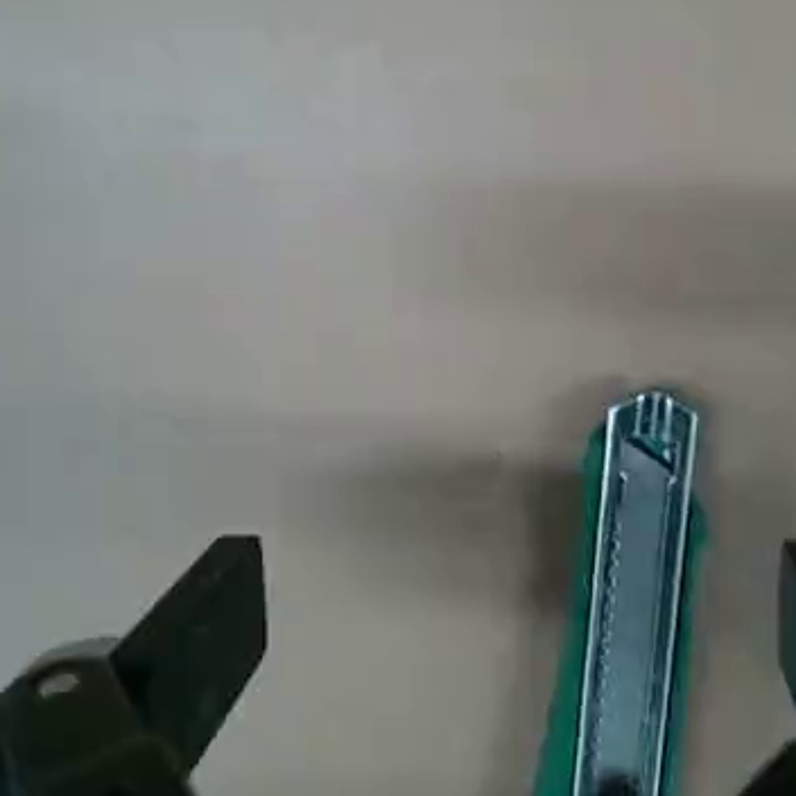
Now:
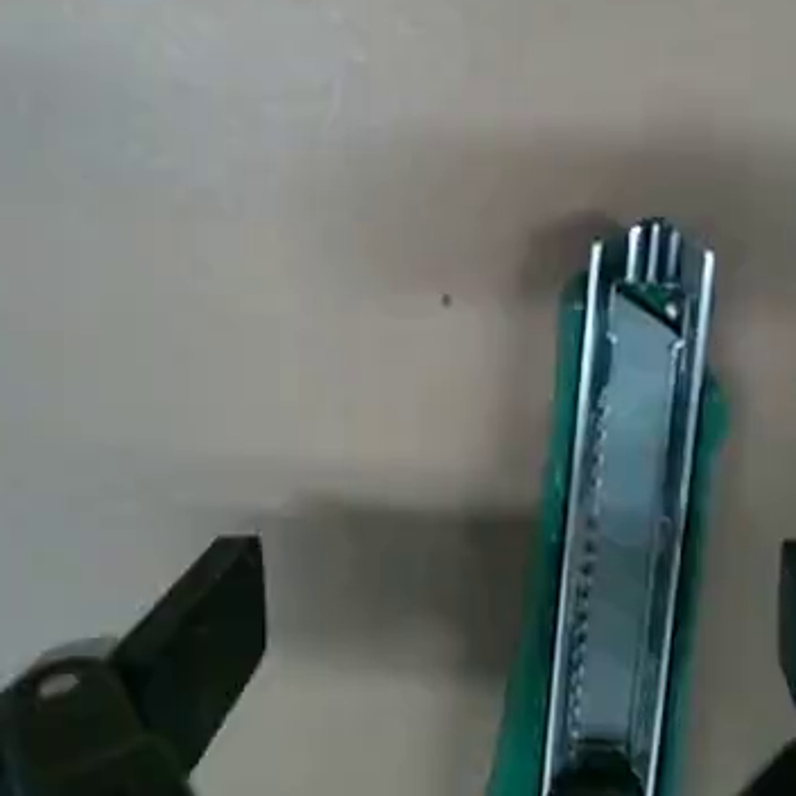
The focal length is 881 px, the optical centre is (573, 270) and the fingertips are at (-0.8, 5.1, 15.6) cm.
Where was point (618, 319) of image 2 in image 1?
[628, 461]
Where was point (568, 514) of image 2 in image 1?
[591, 608]
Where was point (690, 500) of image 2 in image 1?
[680, 600]
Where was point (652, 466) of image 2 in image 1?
[653, 569]
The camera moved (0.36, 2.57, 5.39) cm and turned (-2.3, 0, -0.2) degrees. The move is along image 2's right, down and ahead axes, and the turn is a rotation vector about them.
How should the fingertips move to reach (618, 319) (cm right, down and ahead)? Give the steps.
In image 1: (628, 461)
Lens distortion: small
With the camera's turn undone = (628, 461) rotated by (2.3, 0, 0.2) degrees = (627, 424)
Parallax in y = 424 - 319 = 105 px
Pixels from centre = 424 - 270 = 154 px
Depth = (focal length * move down - pixels from centre * move ahead) / parallax = (881 * 2.57 - 154 * 5.39) / 105 = (2264.17 - 830.06) / 105 = 1434.11 / 105 = 13.7 cm
Right of the camera = (x - centre x) * depth / focal length = (618 - 573) * 13.7 / 881 = 0.7 cm
Down from the camera = (y - centre y) * depth / focal length = (319 - 270) * 13.7 / 881 = 0.8 cm
Offset = (right, down, depth) - fingertips = (0.7, 0.8, 13.7) - (-0.8, 5.1, 15.6) = (1.5, -4.3, -1.9) cm
Between the fingers? no
